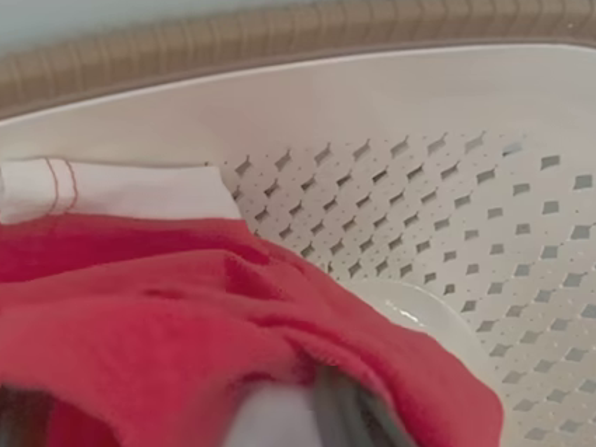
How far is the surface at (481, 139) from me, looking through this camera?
20.6 centimetres
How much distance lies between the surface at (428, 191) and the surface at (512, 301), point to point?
5.1 centimetres
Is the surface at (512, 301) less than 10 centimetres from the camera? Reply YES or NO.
NO
